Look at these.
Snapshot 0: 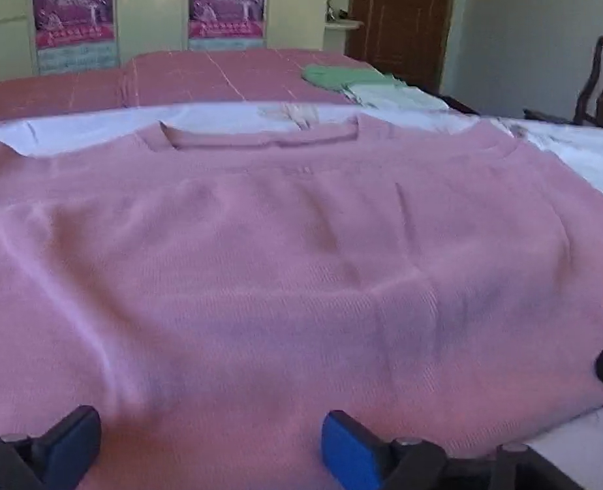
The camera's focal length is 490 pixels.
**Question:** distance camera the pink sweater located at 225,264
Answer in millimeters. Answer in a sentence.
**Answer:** Measured from the camera, the pink sweater located at 225,264 is 214 millimeters away.

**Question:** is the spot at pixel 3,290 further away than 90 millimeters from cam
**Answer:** yes

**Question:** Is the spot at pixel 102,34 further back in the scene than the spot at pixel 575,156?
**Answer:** yes

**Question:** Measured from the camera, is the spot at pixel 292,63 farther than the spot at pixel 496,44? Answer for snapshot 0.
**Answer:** no

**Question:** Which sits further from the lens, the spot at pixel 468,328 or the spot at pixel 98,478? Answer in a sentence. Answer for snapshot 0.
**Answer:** Between the spot at pixel 98,478 and the spot at pixel 468,328, the more distant from the lens is the spot at pixel 468,328.

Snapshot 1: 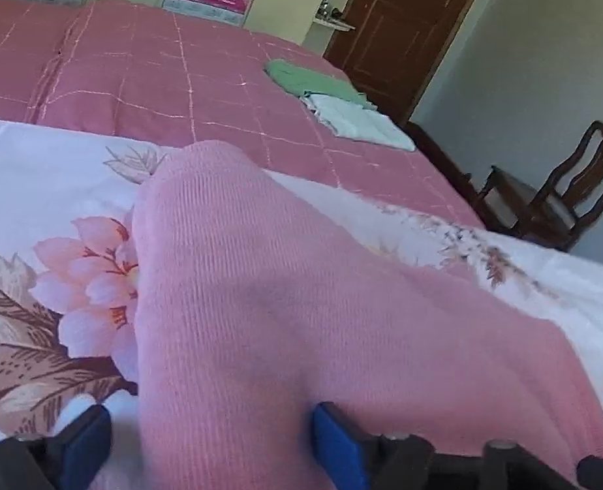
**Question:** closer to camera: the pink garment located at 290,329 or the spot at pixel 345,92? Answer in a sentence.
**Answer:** Comparing the pink garment located at 290,329 with the spot at pixel 345,92, the nearer to the camera is the pink garment located at 290,329.

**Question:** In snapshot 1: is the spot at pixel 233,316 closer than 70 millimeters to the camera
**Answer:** no

